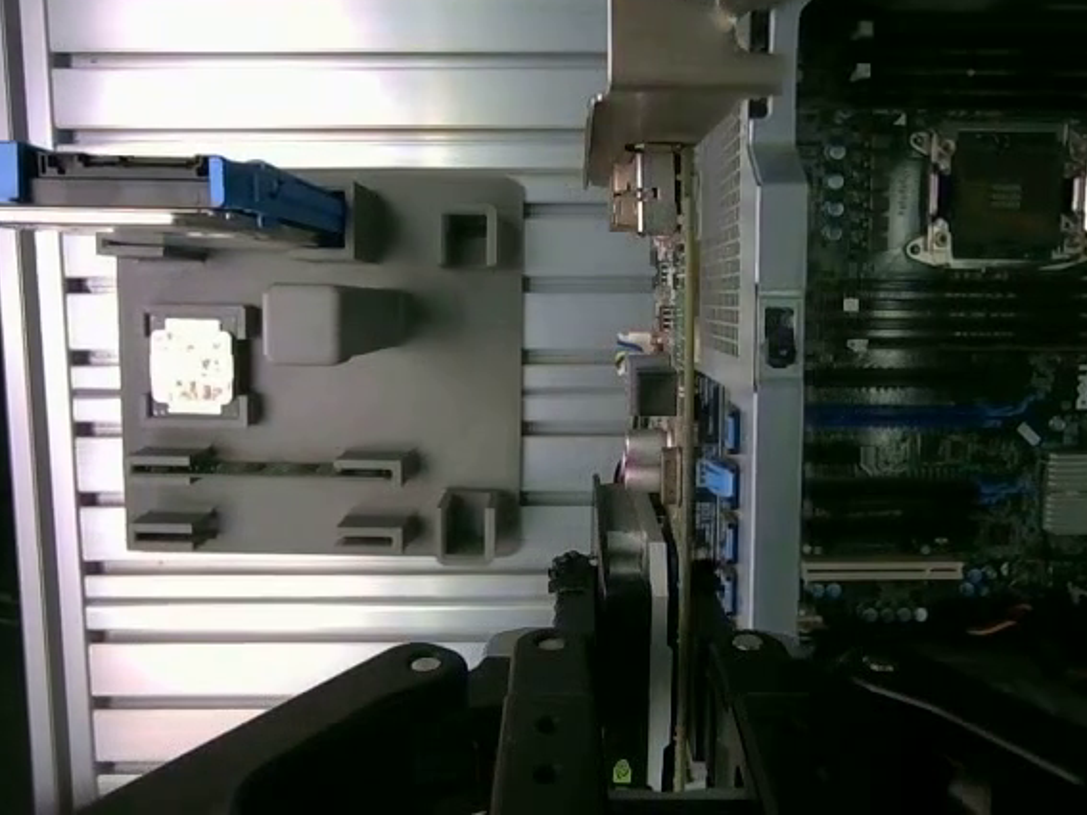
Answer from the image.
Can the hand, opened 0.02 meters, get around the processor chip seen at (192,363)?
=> No.
